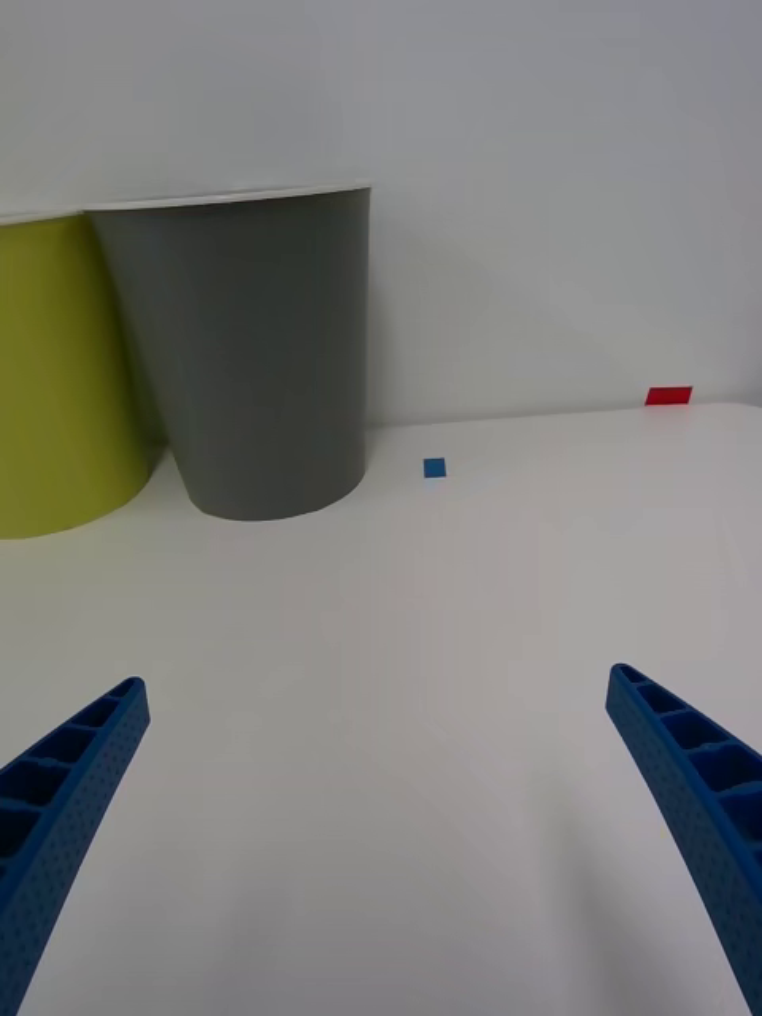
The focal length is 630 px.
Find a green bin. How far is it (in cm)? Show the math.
Location: (56, 381)
Opposite edges: (79, 218), (79, 524)
Size in pixels = 524 - 218 = 306 px
Actual size: about 23.0 cm
Depth = focal length * actual size / size in pixels = 630 * 23.0 / 306 = 47.4 cm
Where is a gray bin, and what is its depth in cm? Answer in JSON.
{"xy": [264, 365], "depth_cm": 42.3}
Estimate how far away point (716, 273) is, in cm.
56.6
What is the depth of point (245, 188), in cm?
53.1
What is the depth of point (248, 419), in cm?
44.4
